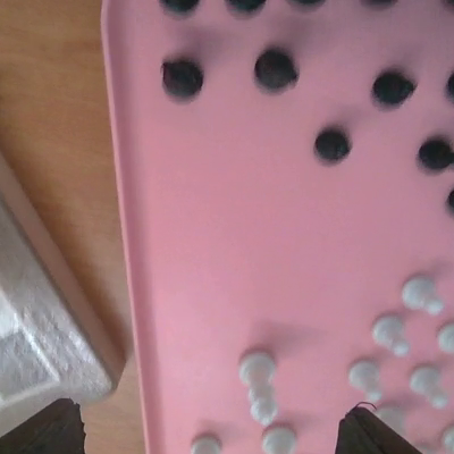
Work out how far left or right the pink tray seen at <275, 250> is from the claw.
2.9 cm to the right, roughly.
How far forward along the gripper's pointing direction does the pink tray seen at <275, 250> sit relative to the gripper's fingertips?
About 13.4 cm.
